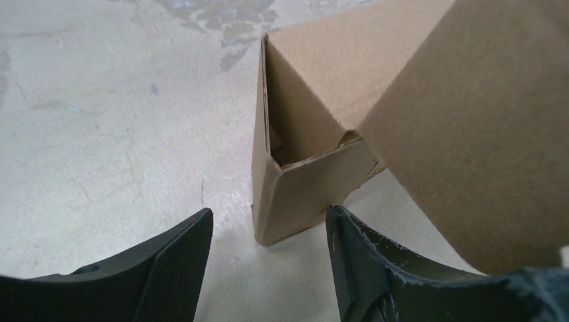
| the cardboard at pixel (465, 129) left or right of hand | right |
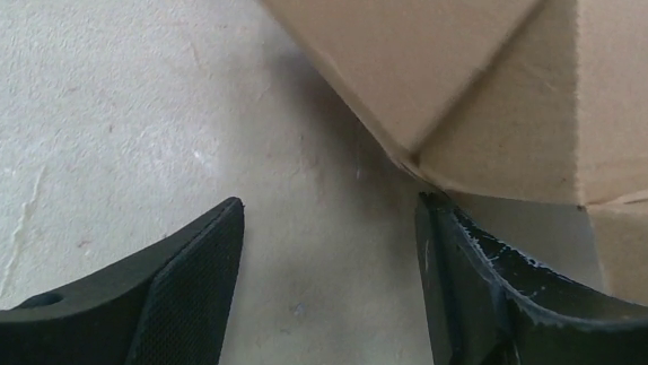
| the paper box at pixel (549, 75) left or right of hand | right |
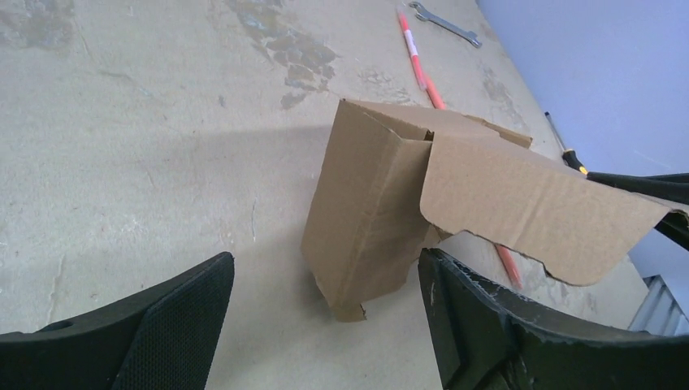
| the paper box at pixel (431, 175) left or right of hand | right |
